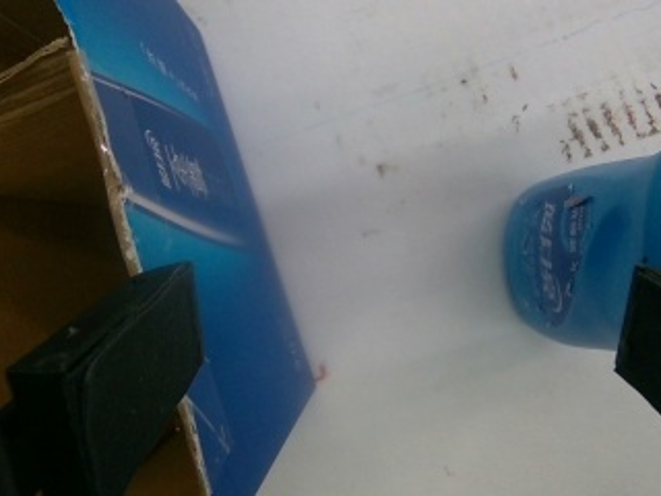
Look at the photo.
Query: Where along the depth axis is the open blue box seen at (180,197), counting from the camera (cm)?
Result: Approx. 17.4 centimeters
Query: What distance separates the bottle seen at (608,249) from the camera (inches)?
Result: Approx. 5.7 inches
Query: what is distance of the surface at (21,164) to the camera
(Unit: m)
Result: Approx. 0.191 meters
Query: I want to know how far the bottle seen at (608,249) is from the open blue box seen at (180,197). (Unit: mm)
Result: Approx. 155 millimeters
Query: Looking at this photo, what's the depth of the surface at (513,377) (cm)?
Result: Approx. 27.5 centimeters
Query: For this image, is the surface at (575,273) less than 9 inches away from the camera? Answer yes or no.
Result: Yes
